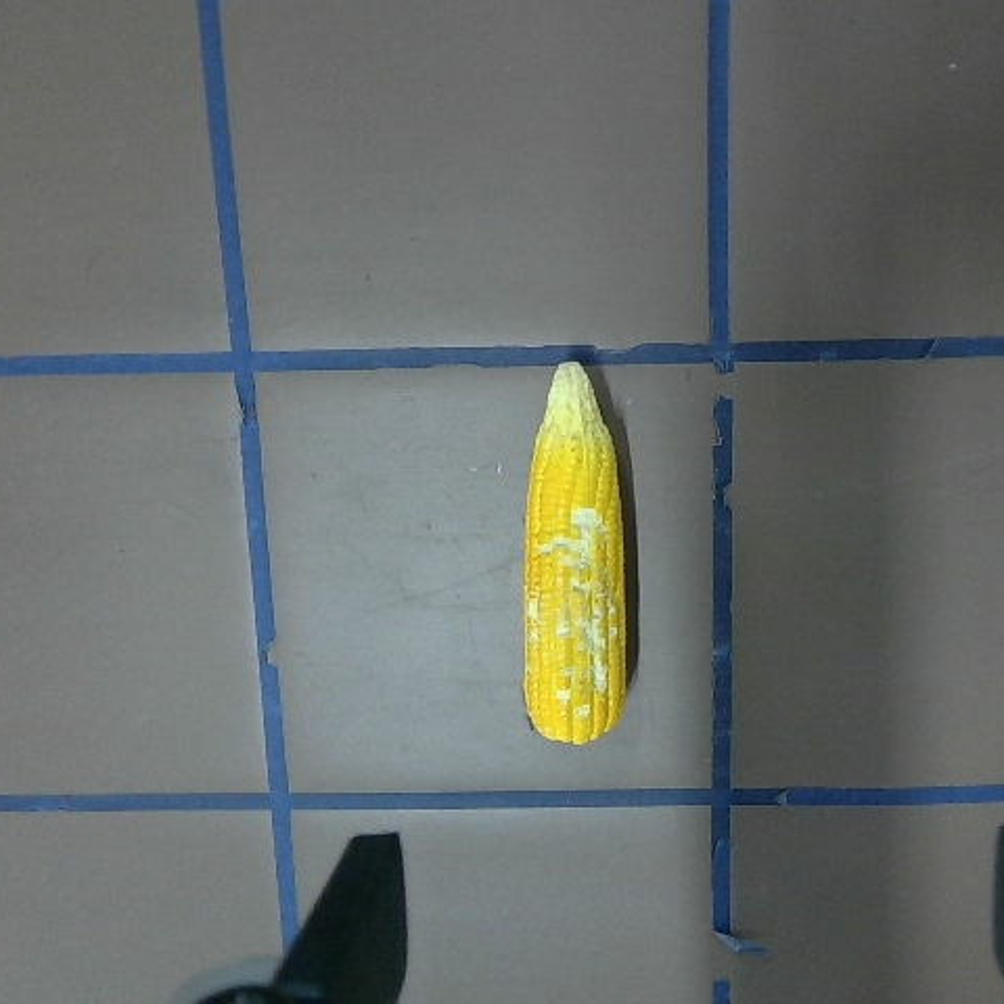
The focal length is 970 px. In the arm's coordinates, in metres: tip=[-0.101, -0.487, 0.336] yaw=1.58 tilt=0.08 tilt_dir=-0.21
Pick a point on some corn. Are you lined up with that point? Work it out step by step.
Corn: at (576, 534)
Spot straight below the gripper: (651, 497)
Error right in the picture ≈ -0.036 m
Error up in the picture ≈ -0.010 m
Picture right, in the arm's axes = (cos(yaw), sin(yaw)) = (cos(1.58), sin(1.58)) = (-0.009, 1.000)
Picture up, in the arm's axes = (-sin(yaw), cos(yaw)) = (-1.000, -0.009)
Move = error right · picture right + error up · picture up = -0.036 · (-0.009, 1.000) + (-0.010) · (-1.000, -0.009) = (0.010, -0.036) m
Goal = tip + move = (-0.101, -0.487) + (0.010, -0.036) = (-0.091, -0.523) m
Length of the move = √(0.010² + (-0.036)²) = 0.037 m
Lined up (within 0.02 m)? 0.037 ≥ 0.02, so no
